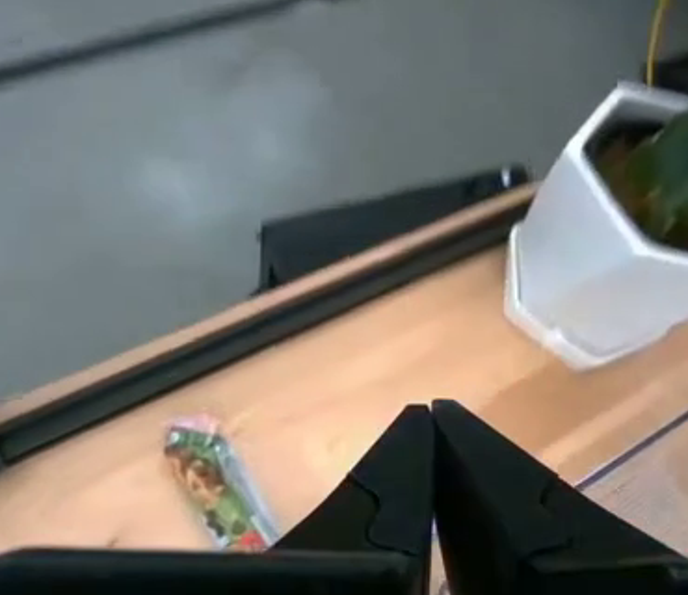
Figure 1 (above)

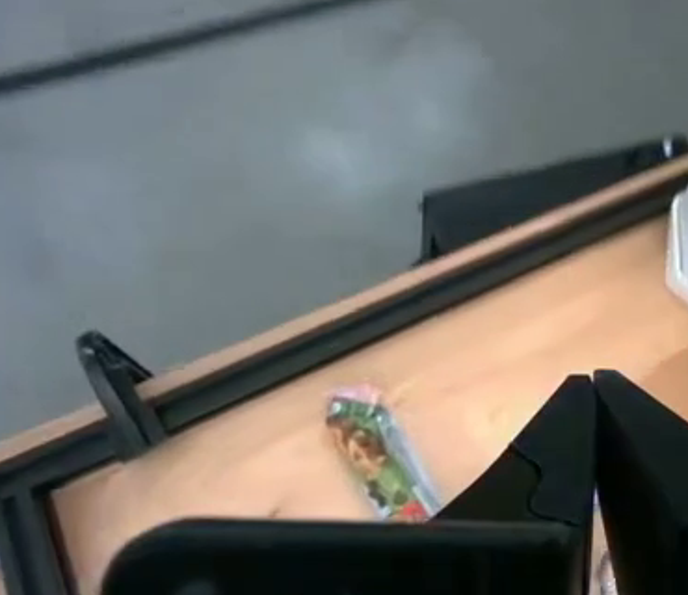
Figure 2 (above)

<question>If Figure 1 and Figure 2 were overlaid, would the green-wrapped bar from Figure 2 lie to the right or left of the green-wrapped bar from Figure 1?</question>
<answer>right</answer>
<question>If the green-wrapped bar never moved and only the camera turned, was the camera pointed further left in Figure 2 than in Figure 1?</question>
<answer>yes</answer>
